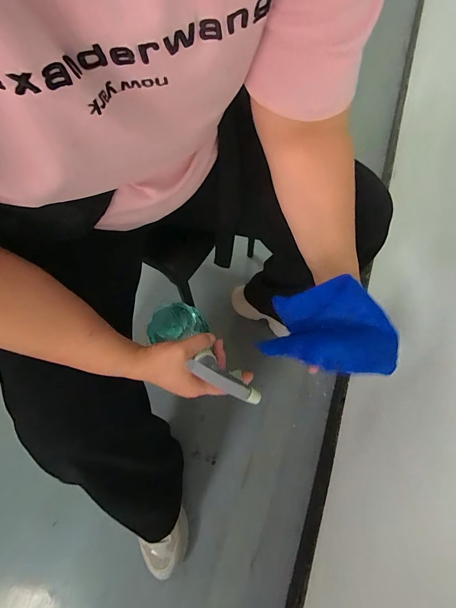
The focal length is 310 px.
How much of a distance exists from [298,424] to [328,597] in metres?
0.326

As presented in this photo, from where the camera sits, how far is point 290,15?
216 millimetres

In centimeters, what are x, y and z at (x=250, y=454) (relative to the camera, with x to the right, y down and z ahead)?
(5.6, 37.7, 76.9)

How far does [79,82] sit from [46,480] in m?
0.868

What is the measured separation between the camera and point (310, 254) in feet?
1.362

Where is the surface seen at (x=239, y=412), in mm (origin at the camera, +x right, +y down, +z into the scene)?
(31, 286, 809)

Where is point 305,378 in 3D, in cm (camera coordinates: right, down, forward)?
(21.3, 20.4, 84.0)

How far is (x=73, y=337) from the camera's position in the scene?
1.010 ft

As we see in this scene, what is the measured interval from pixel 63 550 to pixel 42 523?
0.078 metres

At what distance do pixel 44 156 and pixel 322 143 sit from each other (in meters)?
0.259

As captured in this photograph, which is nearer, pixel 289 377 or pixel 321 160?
pixel 321 160

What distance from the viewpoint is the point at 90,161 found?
0.244 metres

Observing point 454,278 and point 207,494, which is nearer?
point 454,278

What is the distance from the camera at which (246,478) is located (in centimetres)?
74.3

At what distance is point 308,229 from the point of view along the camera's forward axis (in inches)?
15.29

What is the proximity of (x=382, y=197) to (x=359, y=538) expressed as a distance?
63.4cm

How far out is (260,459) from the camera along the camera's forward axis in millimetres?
765

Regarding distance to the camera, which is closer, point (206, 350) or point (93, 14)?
point (93, 14)

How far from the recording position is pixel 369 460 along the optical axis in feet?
1.922

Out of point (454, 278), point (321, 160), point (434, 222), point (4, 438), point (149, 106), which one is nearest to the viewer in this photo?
point (149, 106)

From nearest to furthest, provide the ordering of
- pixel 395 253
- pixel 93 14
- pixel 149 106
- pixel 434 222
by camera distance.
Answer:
pixel 93 14, pixel 149 106, pixel 434 222, pixel 395 253

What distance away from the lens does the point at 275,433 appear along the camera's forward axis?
79.4 cm

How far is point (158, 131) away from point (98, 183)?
7.6cm
